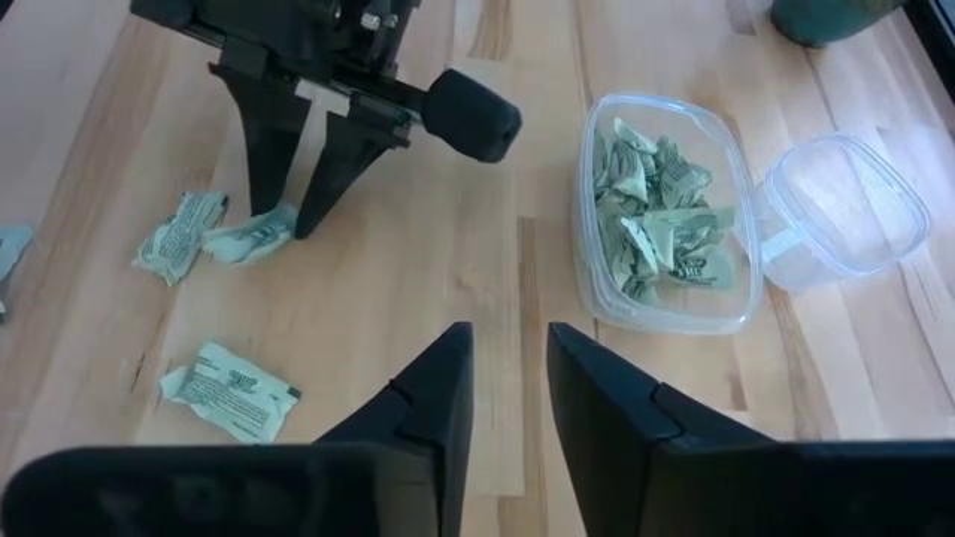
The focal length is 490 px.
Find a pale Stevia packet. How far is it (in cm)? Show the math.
Pixel: (230, 393)
Opposite edges: (184, 367), (283, 423)
Size in the image = sqrt((283 - 184)^2 + (423 - 367)^2) = 114 px
Actual size ≈ 5.2 cm
Distance = focal length * actual size / size in the image = 490 * 5.2 / 114 = 22.4 cm
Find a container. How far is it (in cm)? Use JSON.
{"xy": [658, 117], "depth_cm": 30.4}
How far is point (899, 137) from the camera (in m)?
0.40
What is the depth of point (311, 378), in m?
0.24
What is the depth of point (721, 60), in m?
0.40
